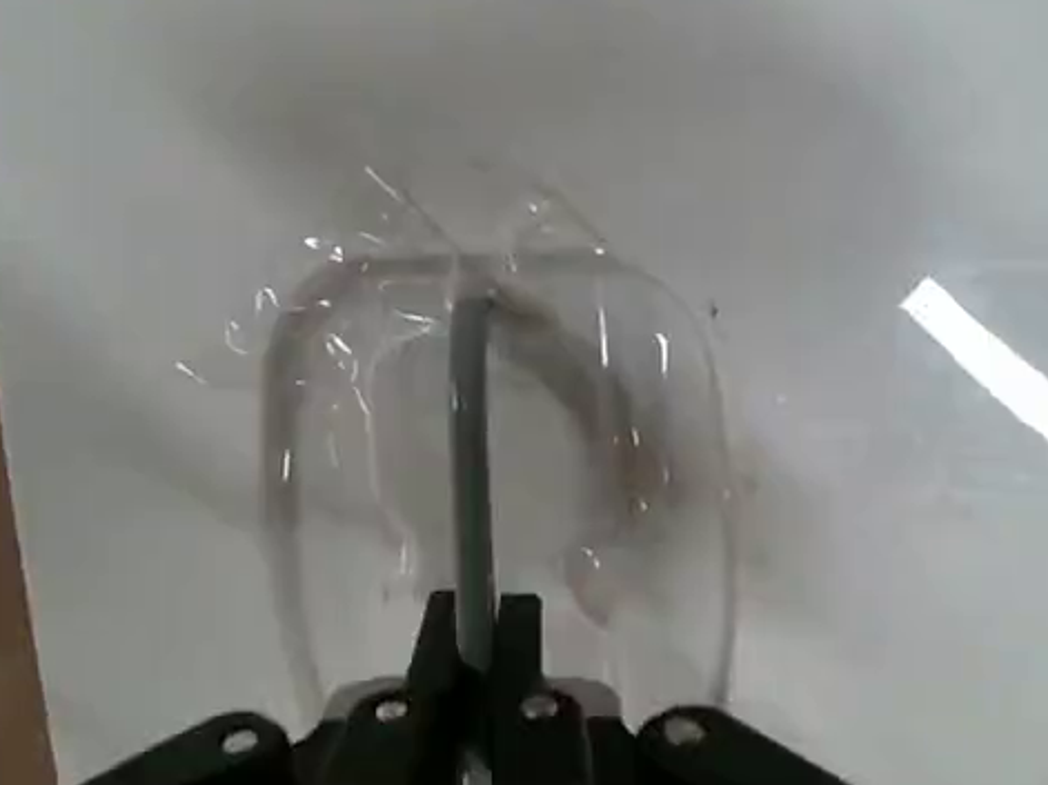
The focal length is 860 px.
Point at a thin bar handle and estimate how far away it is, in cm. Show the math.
Pixel: (468, 434)
Endpoints: (471, 668), (474, 292)
Apparent size = √((474 − 471)² + (668 − 292)²) = 376 px
Actual size ≈ 7.1 cm
Depth = focal length × actual size ÷ apparent size = 860 × 7.1 ÷ 376 = 16.2 cm
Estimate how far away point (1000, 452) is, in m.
0.164
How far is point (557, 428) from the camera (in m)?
0.175
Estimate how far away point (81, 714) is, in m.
0.197
